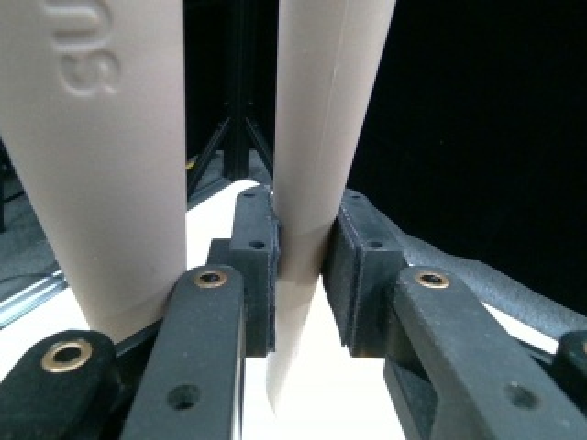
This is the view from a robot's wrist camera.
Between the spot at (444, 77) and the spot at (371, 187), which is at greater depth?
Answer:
The spot at (371, 187).
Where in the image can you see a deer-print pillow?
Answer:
Not found.
